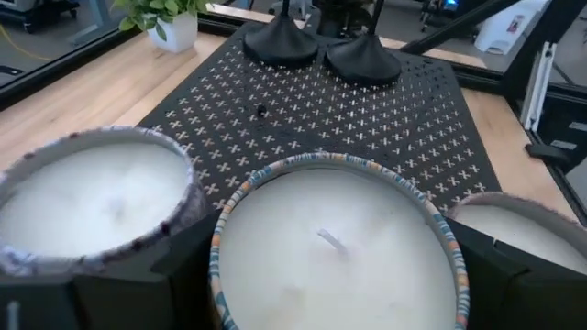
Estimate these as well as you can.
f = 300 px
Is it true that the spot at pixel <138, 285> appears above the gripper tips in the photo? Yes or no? no
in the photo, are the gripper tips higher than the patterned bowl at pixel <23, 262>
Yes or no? yes
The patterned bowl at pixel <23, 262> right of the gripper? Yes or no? no
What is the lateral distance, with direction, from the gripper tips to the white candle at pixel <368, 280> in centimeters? right 0.9
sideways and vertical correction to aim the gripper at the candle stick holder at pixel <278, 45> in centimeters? left 2.6 and up 6.7
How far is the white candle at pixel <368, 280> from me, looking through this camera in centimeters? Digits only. 7.6
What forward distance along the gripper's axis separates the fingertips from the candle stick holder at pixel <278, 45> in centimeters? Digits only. 17.5
